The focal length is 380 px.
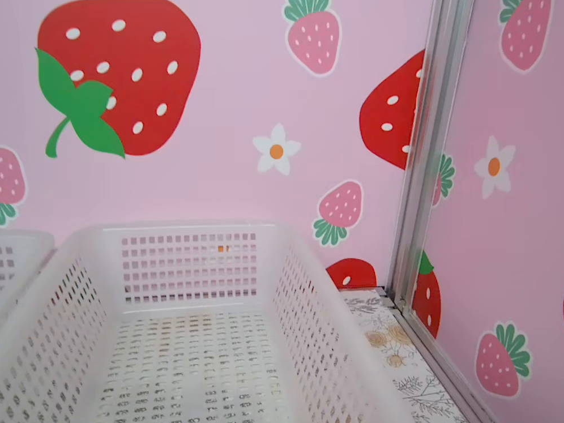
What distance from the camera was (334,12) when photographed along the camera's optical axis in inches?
18.67

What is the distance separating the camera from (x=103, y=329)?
16.16 inches

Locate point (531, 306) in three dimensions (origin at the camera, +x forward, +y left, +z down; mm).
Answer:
(357, -238, 86)

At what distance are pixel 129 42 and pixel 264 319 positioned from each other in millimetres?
343

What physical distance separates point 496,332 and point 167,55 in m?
0.473

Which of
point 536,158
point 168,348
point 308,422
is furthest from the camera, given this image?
point 168,348

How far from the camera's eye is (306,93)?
0.497 meters

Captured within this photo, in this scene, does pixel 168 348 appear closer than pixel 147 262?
Yes

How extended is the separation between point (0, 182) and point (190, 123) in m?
0.242

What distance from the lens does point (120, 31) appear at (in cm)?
44.6

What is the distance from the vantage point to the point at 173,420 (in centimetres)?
32.4

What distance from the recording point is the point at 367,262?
1.926 ft

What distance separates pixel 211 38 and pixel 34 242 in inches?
11.60

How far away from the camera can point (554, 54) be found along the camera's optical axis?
1.114ft

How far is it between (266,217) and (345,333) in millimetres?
265

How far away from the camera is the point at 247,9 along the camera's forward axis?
45.9 centimetres

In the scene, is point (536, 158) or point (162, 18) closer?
point (536, 158)

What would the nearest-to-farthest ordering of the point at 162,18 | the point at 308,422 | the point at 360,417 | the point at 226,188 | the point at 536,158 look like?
the point at 360,417 < the point at 308,422 < the point at 536,158 < the point at 162,18 < the point at 226,188

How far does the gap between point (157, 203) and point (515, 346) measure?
1.458 ft

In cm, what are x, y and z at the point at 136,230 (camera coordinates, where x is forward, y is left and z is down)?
(45.6, 17.4, 2.2)

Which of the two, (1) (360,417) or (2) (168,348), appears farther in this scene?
(2) (168,348)

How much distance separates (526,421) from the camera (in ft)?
1.180

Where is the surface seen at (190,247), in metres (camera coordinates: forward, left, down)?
(0.473, 0.114, 0.043)
